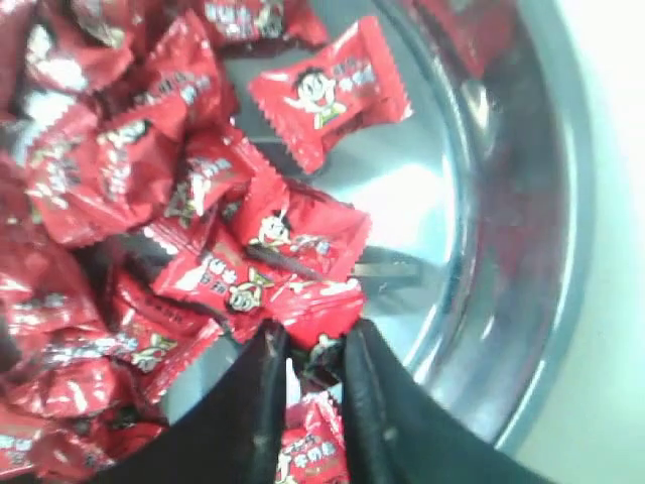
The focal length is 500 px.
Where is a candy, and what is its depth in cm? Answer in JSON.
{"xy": [346, 90], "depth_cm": 14.9}
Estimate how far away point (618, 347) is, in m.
0.181
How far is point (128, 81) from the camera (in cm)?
14.2
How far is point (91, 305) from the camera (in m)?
0.145
